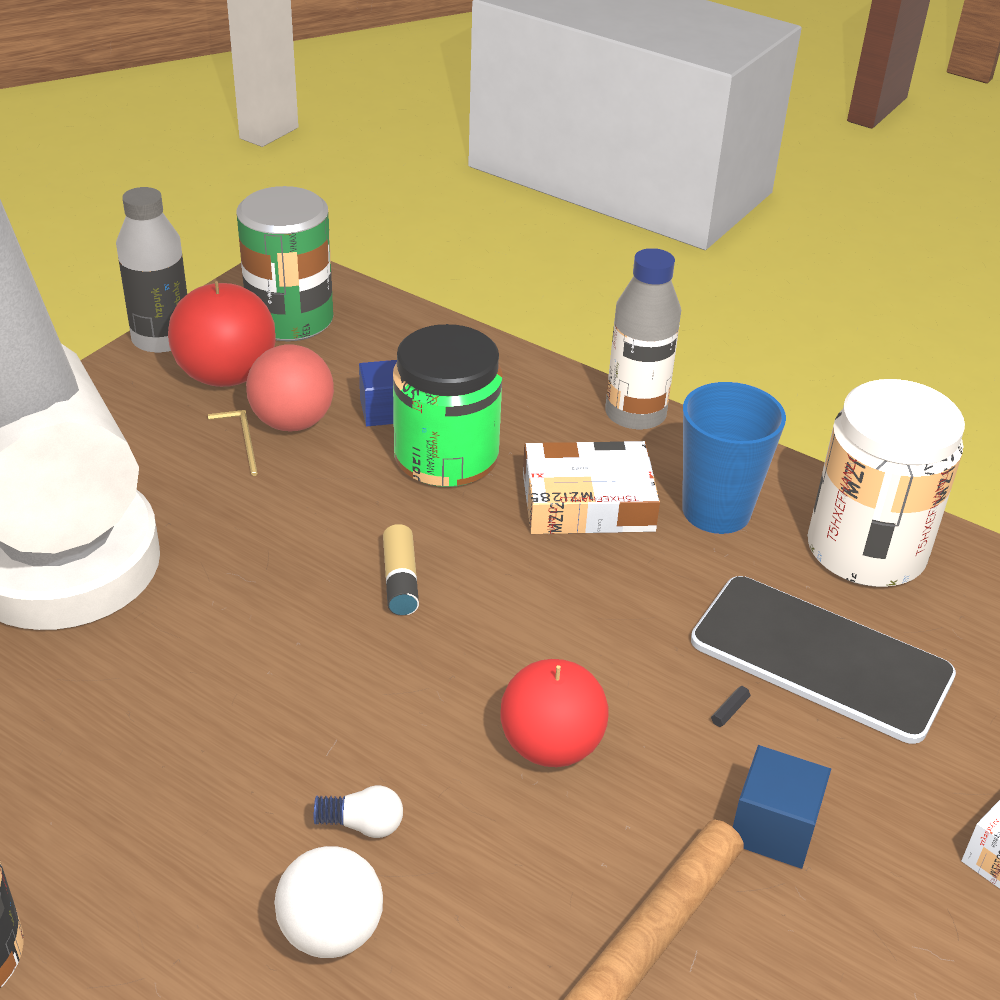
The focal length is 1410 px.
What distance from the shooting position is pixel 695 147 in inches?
106.60

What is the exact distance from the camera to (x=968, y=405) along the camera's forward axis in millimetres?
2454

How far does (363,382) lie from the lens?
109.0 cm

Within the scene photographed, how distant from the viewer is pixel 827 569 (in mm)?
999

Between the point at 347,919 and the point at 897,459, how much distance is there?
1.493 feet

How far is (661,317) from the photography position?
3.451ft

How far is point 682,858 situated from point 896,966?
0.414ft

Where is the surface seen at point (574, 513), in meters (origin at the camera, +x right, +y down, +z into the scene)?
(0.053, 0.010, 1.005)

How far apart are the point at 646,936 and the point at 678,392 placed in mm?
1778

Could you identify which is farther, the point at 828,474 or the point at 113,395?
the point at 113,395

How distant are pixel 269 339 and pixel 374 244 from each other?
172.7 centimetres

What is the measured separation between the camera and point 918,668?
918 mm

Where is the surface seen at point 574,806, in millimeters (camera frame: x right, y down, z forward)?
(44, 181, 834)

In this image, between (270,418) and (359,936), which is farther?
(270,418)

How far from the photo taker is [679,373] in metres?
2.50

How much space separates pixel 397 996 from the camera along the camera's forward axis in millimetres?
737

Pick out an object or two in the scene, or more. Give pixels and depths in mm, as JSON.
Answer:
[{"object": "ball", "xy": [289, 387], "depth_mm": 1052}]

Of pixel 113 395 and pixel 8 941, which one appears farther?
pixel 113 395
